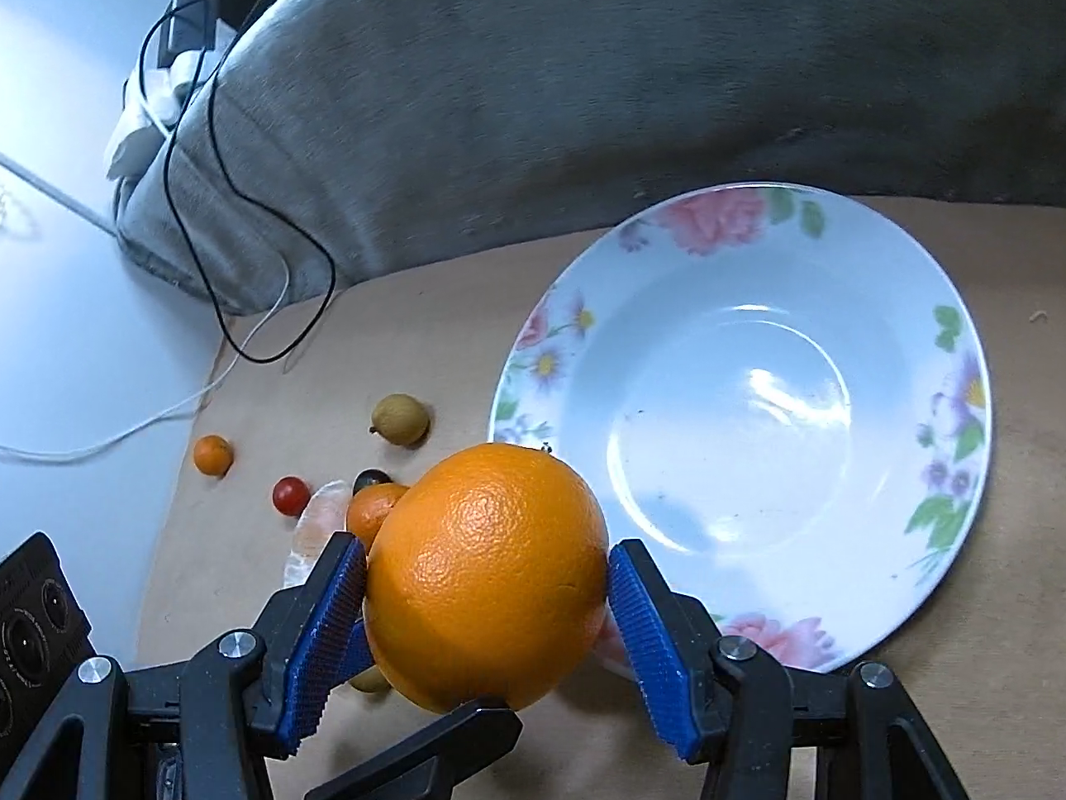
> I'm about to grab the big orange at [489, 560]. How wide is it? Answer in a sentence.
The big orange at [489, 560] has a width of 2.2 in.
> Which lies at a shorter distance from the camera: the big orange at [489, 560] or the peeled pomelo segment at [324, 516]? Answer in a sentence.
Of the big orange at [489, 560] and the peeled pomelo segment at [324, 516], the one in front from the camera's view is the big orange.
